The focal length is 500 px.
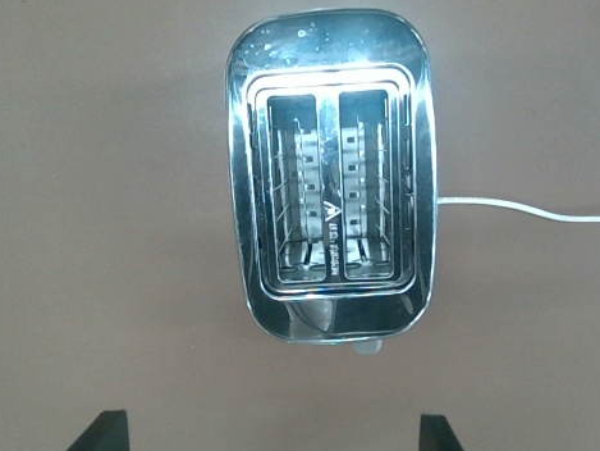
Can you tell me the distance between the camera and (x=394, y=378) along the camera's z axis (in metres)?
0.584

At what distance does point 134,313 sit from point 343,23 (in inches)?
16.01

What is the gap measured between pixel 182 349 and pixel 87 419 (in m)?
0.157

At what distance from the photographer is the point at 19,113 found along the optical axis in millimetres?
556

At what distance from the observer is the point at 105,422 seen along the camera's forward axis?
0.461ft

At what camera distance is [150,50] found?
539mm

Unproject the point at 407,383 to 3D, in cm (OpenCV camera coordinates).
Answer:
(12.9, 19.0, 58.5)

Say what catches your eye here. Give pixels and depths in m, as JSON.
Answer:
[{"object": "toaster", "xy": [331, 231], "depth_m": 0.377}]

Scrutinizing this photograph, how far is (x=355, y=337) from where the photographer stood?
389 millimetres

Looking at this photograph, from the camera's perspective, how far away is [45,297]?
0.588 meters

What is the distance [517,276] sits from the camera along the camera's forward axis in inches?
21.97

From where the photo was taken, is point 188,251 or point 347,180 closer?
point 347,180

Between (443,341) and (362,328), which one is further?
(443,341)

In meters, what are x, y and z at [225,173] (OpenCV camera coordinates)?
(-0.082, -0.057, 0.555)

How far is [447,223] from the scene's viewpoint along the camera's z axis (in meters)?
0.553

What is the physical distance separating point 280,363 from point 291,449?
0.115 metres

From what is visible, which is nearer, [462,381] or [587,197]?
[587,197]

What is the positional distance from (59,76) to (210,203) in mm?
212
